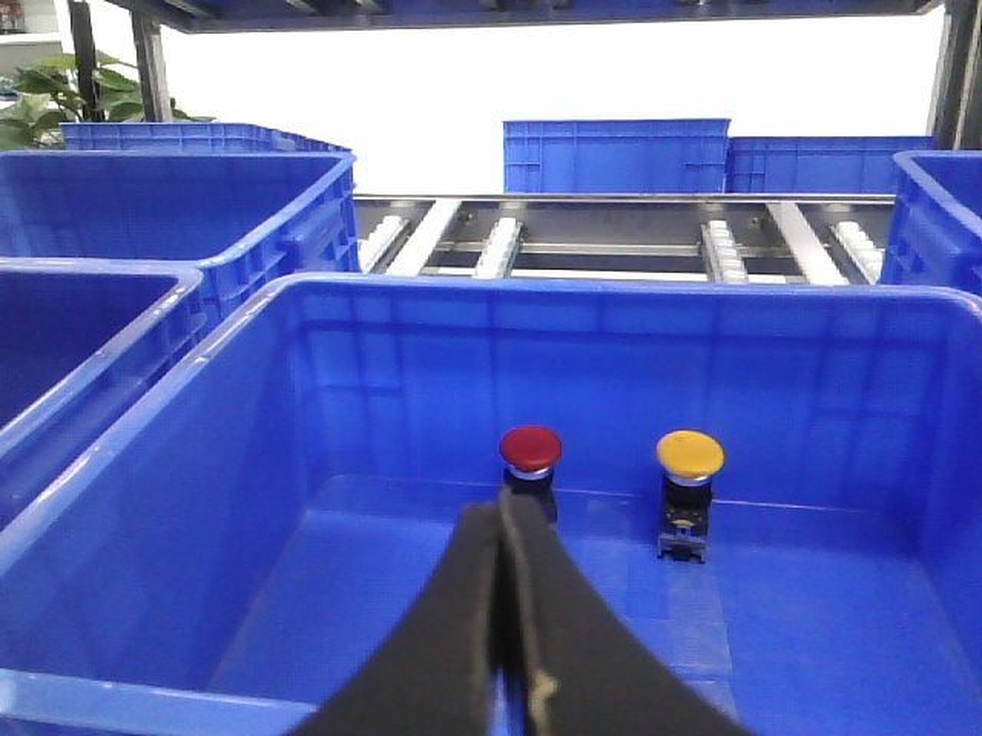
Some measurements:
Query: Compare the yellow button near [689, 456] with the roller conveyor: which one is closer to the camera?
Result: yellow button
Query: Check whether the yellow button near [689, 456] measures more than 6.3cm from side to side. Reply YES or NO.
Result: NO
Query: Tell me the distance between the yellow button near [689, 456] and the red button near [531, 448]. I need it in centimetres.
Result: 8.6
